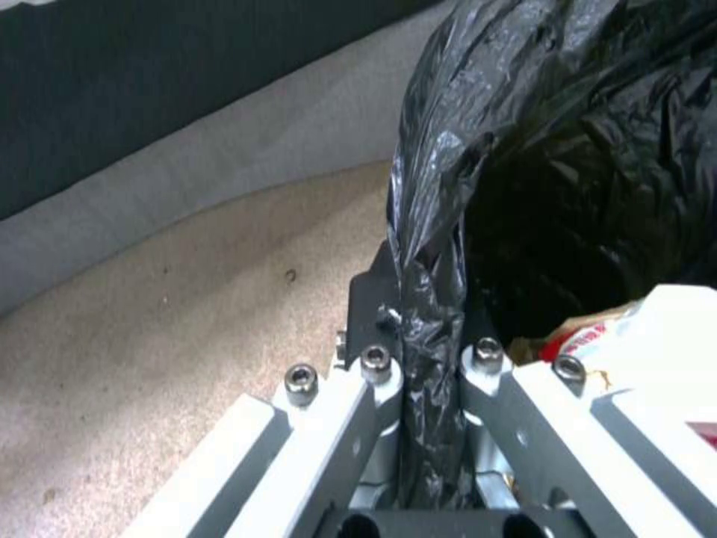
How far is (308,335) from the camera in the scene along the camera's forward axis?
0.398 m

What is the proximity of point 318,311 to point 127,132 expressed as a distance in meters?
0.223

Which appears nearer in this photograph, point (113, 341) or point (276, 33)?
point (276, 33)

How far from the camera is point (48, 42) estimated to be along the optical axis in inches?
9.74

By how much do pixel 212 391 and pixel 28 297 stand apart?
295 millimetres

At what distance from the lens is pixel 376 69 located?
1.302 feet

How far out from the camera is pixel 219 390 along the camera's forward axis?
0.378 metres

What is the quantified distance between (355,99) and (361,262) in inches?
5.68

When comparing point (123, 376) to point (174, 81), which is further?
point (123, 376)

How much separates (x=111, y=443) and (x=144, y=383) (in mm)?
51

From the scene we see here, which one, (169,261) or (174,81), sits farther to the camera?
(169,261)

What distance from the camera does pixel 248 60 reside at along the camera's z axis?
31.0cm

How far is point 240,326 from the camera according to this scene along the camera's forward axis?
41.6 centimetres

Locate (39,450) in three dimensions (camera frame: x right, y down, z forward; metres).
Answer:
(-0.328, 0.137, 0.370)

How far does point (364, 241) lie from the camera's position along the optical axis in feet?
1.459

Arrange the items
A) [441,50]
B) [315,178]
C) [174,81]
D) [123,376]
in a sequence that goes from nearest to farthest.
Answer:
[441,50] < [174,81] < [123,376] < [315,178]

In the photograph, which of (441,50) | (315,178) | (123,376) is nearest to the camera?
(441,50)

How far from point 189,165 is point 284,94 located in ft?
0.476

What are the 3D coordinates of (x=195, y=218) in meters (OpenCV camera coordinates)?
(-0.226, -0.058, 0.505)

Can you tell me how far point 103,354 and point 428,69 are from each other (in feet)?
1.454

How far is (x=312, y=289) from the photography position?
0.426 meters

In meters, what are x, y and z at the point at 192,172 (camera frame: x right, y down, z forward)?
(-0.214, -0.098, 0.468)

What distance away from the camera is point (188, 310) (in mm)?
430
